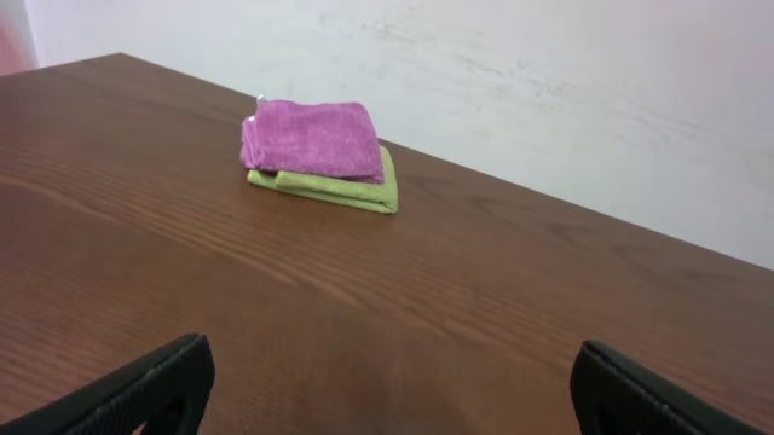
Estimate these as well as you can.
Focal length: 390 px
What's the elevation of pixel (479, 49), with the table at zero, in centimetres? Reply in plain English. Measured up from the table, pixel (479, 49) is at 16.4 cm.
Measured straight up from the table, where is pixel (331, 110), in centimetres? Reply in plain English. Pixel (331, 110) is 7.1 cm above the table.
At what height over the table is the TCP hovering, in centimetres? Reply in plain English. The fingertips are 16.5 cm off the table.
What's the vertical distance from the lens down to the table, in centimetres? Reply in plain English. The camera is 24.4 cm above the table.
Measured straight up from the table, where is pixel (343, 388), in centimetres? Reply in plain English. Relative to the table, the height of pixel (343, 388) is 0.0 cm.
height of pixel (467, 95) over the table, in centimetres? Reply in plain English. Pixel (467, 95) is 9.8 cm above the table.
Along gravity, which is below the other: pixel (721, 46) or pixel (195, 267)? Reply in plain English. Of pixel (721, 46) and pixel (195, 267), pixel (195, 267) is lower.
